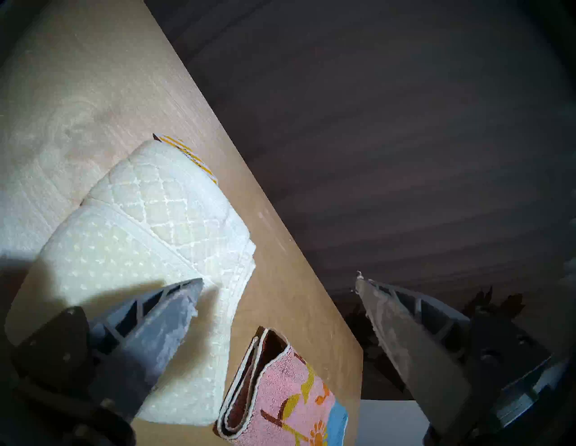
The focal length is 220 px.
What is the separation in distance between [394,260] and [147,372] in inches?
48.43

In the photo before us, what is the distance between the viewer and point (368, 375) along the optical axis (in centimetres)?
112.3

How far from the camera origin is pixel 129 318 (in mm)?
69

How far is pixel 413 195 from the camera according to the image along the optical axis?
85.9cm

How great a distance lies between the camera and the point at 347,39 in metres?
0.590

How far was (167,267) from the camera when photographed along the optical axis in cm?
15.1

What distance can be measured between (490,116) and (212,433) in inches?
41.32

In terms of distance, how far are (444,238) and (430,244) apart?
6.8cm

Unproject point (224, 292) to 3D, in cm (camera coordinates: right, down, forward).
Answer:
(-5.5, 6.6, 20.0)

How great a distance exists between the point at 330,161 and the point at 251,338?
74.1 cm

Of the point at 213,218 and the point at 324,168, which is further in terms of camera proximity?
the point at 324,168

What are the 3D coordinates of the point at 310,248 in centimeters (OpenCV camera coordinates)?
(14.4, 14.7, 119.9)

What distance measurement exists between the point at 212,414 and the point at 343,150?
84.8 cm

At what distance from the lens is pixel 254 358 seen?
0.258 m

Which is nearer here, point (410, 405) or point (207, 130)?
point (207, 130)

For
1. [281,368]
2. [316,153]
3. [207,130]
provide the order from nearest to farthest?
[281,368], [207,130], [316,153]

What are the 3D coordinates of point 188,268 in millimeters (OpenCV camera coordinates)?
(-75, 37, 168)

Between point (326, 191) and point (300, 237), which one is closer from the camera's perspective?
point (326, 191)

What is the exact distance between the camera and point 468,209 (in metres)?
0.831

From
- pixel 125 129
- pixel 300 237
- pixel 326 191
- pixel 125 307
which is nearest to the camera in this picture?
pixel 125 307

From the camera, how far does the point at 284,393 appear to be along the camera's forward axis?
10.66 inches

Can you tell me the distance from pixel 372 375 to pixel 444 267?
0.720 m

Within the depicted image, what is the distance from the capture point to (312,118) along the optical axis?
0.776 meters
